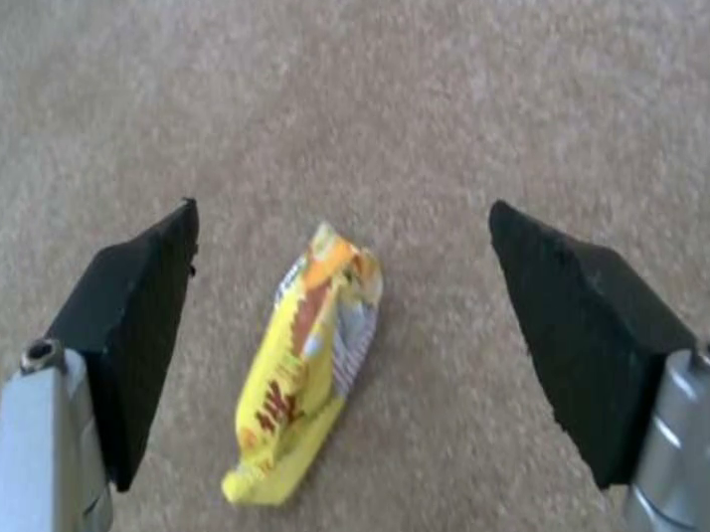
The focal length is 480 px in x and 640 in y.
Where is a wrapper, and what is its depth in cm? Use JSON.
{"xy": [311, 357], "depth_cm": 20.8}
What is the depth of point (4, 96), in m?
0.529
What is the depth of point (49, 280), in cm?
37.4
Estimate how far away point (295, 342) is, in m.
0.239
